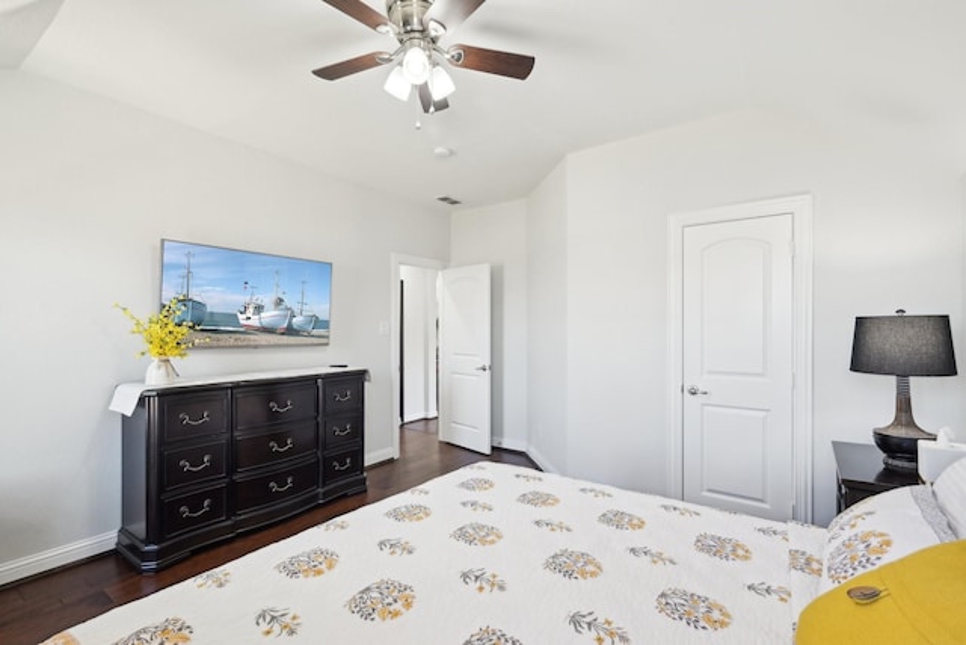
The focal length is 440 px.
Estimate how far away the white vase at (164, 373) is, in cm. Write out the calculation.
Edges: (145, 376), (179, 376)
Actual span: about 19.6 cm
Apparent span = 179 - 145 = 34 px
Depth = focal length * actual span / apparent span = 440 * 19.6 / 34 = 253.6 cm
